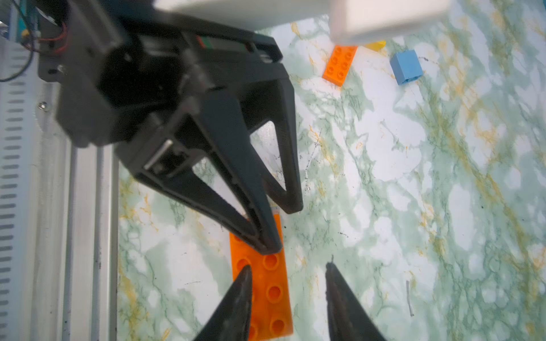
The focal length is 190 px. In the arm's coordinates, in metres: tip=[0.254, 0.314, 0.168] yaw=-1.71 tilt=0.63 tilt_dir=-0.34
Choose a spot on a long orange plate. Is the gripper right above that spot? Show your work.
Long orange plate: pixel (274, 292)
Where the gripper would land: (287, 264)
Offset right in the picture ~ -0.008 m
Offset up in the picture ~ -0.014 m
Picture right, in the arm's axes = (cos(yaw), sin(yaw)) = (cos(-1.71), sin(-1.71)) = (-0.139, -0.990)
Picture up, in the arm's axes = (-sin(yaw), cos(yaw)) = (0.990, -0.139)
Move = offset right * picture right + offset up * picture up = -0.008 * (-0.139, -0.990) + (-0.014) * (0.990, -0.139) = (-0.013, 0.010) m
Target = tip + move = (0.254, 0.314) + (-0.013, 0.010) = (0.241, 0.324) m
Length of the move = sqrt((-0.013)**2 + 0.010**2) = 0.016 m
Lined up (within 0.02 m)? 0.016 < 0.02, so yes
